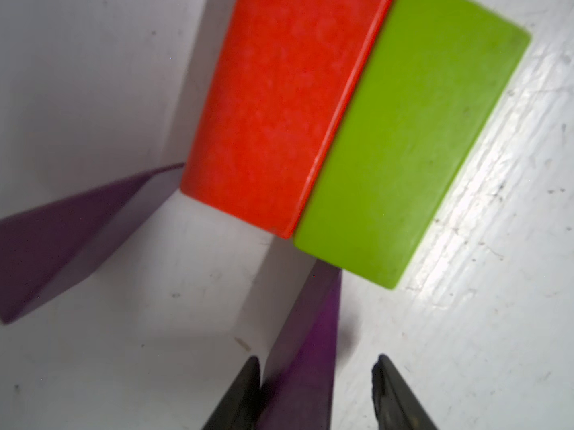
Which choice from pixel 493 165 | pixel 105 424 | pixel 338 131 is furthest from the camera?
pixel 105 424

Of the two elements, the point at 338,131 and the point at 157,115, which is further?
the point at 157,115

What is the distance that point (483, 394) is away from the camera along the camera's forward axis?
10.5cm

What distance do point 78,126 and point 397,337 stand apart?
0.443 feet

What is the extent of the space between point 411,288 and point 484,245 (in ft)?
0.096

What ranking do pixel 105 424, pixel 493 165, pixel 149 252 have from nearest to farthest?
1. pixel 493 165
2. pixel 149 252
3. pixel 105 424

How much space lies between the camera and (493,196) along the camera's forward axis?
85 millimetres

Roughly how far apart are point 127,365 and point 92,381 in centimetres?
1.9

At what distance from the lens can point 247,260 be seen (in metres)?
0.103

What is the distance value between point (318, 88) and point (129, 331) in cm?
11.6

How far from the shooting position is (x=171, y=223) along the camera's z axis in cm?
10.3

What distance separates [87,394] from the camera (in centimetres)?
13.0

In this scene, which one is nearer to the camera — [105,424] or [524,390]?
[524,390]

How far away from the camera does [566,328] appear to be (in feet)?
0.305

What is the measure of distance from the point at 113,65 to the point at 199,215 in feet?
0.167

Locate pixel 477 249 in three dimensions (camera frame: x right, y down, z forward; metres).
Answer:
(0.068, 0.012, 0.090)

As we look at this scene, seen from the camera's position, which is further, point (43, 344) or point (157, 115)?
point (43, 344)

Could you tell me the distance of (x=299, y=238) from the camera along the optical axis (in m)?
0.067

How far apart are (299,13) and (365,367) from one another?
116 mm

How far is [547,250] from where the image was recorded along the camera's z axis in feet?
0.284

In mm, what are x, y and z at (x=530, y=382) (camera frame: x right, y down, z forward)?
(100, 64, 101)

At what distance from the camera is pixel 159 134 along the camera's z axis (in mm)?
95

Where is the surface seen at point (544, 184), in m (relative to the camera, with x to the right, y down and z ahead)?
(0.086, -0.009, 0.082)
